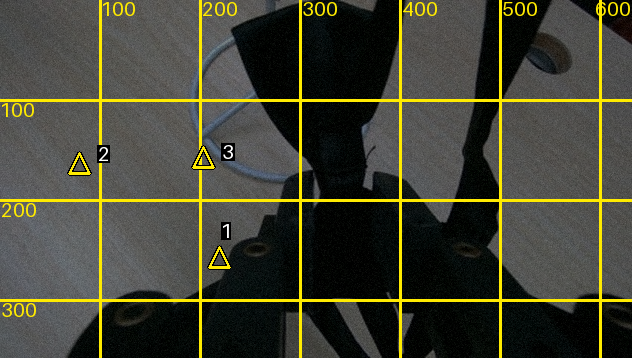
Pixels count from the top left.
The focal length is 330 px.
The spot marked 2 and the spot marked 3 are 0.080 m apart.
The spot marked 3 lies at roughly 0.226 m from the camera.
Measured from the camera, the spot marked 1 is 0.205 m away.
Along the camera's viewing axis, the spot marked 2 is 0.214 m out.
